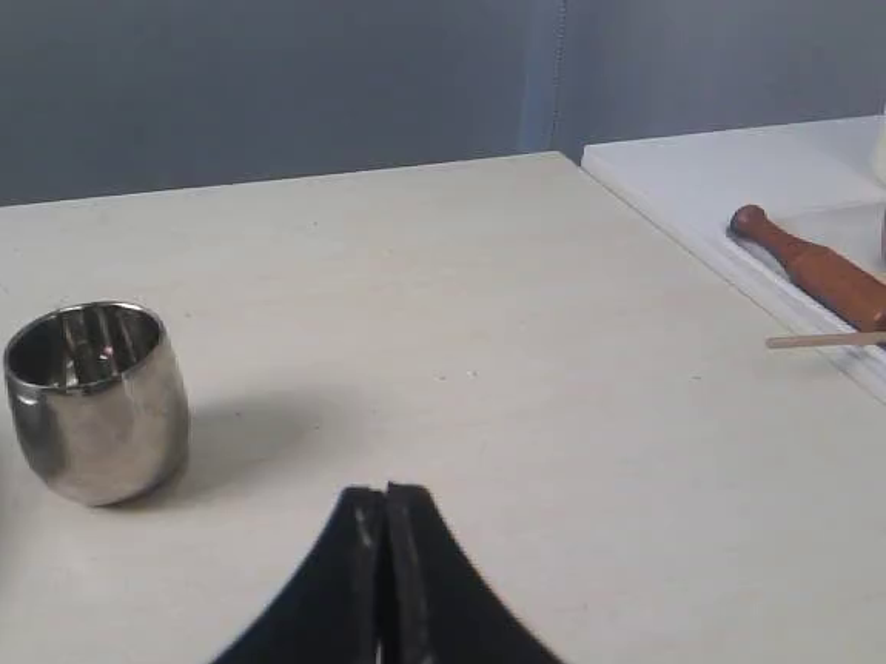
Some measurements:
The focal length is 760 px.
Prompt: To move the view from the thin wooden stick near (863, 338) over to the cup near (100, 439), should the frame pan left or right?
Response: left

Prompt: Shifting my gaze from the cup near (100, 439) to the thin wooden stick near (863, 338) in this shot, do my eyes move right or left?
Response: right

